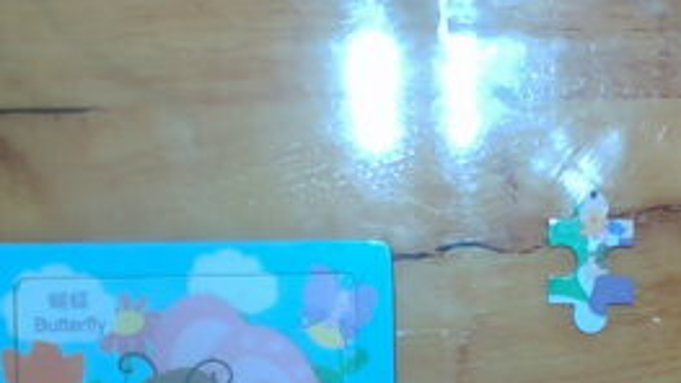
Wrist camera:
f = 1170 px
> Given 24 cm, is point (x=651, y=208) nearer the camera than that?
No
> I'd like the distance from the camera to point (x=640, y=14).
42.0 cm
> In three-dimensional space, how far apart are point (x=107, y=24) and point (x=640, y=14)?
19.3 cm
> Please report the distance between the lens and point (x=16, y=94).
44.5 cm
